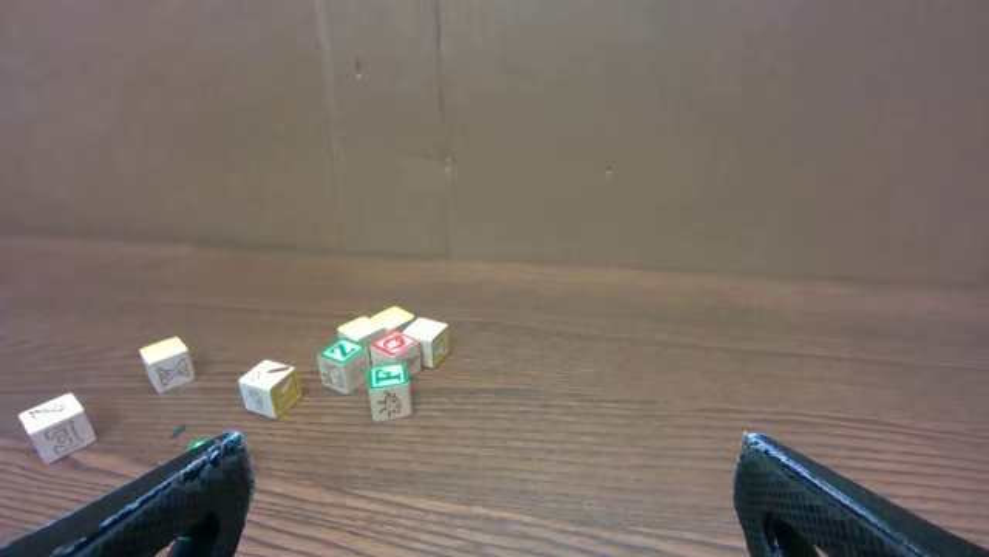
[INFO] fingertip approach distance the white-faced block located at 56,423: 194 millimetres.
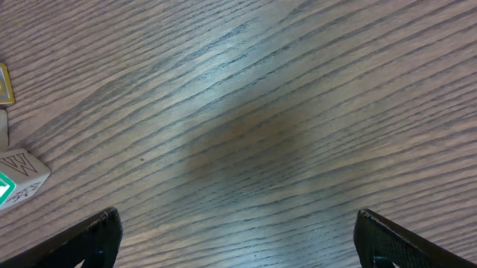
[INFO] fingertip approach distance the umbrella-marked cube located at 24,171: 77 millimetres.
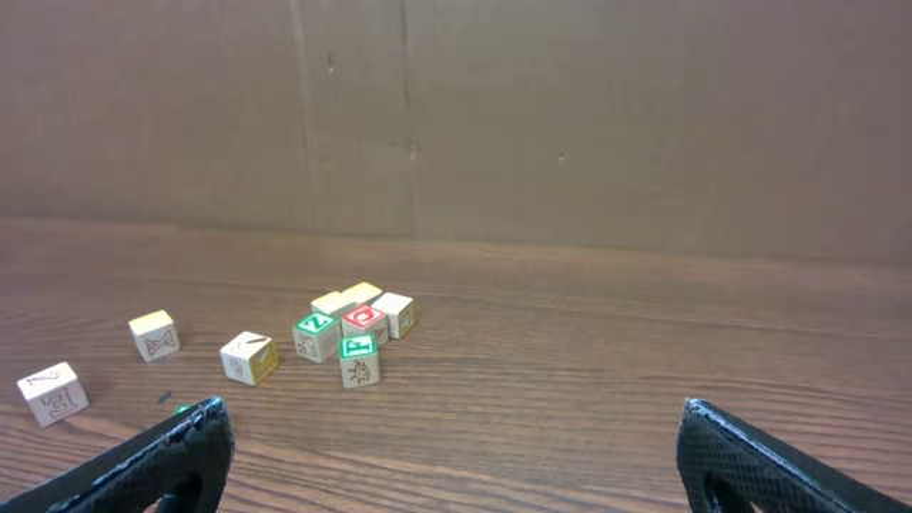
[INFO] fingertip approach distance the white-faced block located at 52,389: 194 millimetres.
